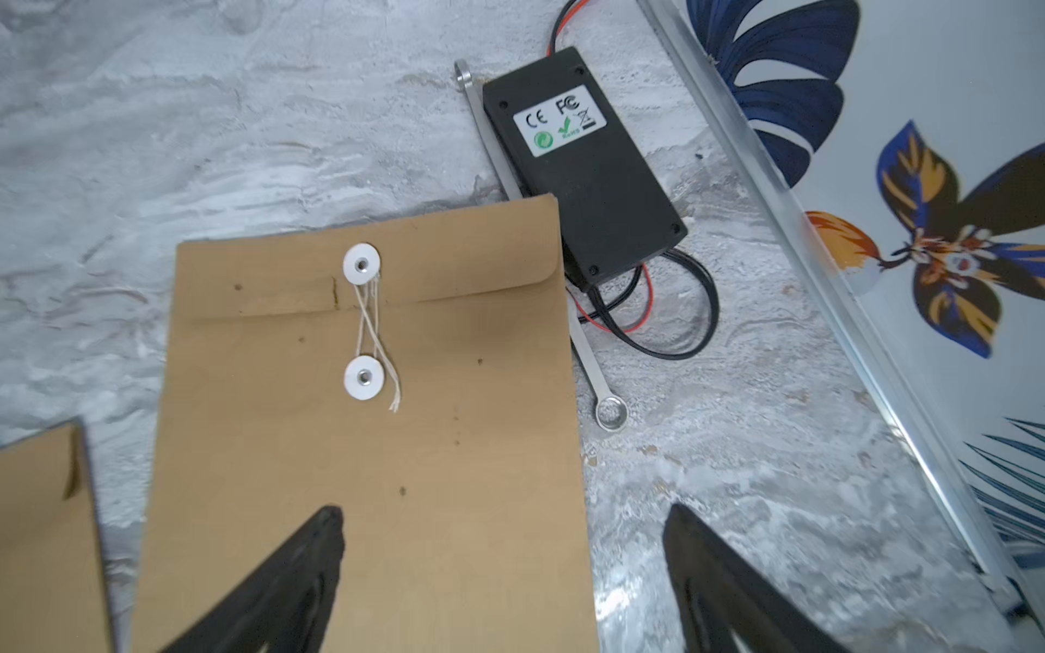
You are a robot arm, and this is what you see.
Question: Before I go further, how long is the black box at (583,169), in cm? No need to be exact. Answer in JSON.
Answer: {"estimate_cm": 14}

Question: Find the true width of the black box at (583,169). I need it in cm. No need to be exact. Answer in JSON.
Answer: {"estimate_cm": 7}

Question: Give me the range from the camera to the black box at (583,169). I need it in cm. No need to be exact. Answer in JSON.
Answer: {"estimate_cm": 23}

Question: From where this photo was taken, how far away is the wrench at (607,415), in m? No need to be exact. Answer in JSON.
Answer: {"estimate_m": 0.22}

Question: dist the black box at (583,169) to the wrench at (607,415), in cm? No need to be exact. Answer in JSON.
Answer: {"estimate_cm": 14}

